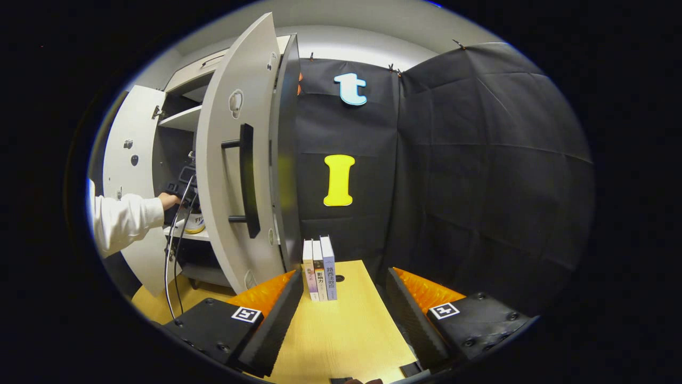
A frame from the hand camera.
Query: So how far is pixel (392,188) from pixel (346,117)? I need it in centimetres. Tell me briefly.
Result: Approximately 60.9 centimeters.
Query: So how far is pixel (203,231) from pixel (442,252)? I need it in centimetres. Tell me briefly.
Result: Approximately 106.1 centimeters.
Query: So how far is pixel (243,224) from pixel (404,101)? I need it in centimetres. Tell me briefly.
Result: Approximately 123.4 centimeters.
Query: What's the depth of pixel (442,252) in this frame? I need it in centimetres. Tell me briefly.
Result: Close to 73.9 centimeters.
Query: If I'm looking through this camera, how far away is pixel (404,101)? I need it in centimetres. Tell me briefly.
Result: Approximately 96.4 centimeters.
